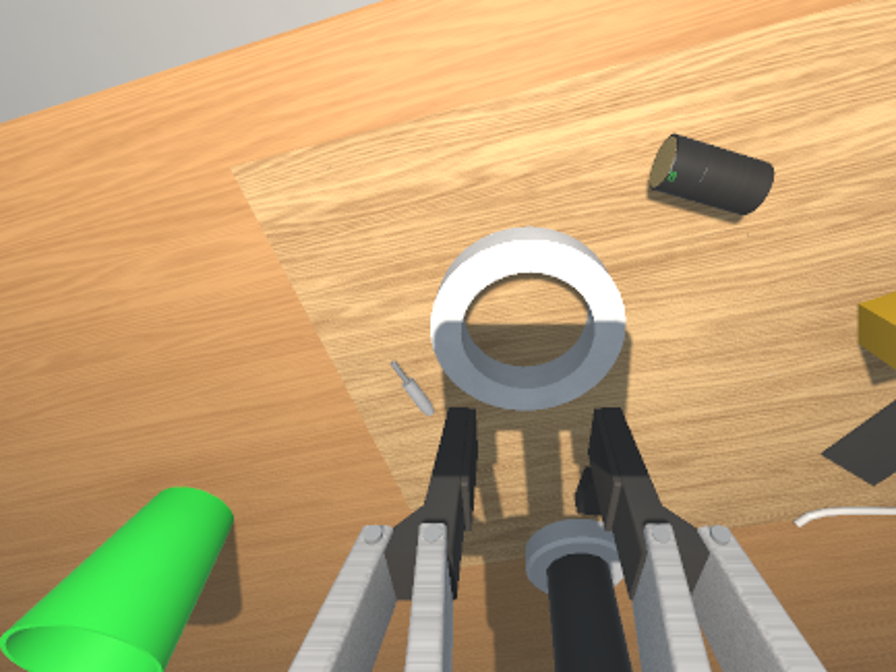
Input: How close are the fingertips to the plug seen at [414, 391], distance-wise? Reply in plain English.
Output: I estimate 139 millimetres.
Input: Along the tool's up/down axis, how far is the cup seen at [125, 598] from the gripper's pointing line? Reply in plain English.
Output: 162 millimetres down.
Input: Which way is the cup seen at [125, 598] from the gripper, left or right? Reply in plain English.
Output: Confirmed: left.
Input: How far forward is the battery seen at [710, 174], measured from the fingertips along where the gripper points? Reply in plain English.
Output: 88 millimetres more.
